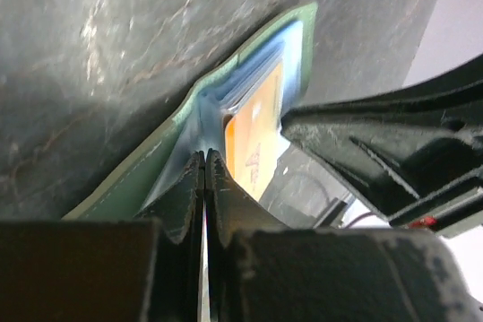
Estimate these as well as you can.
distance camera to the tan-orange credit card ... 16 centimetres.
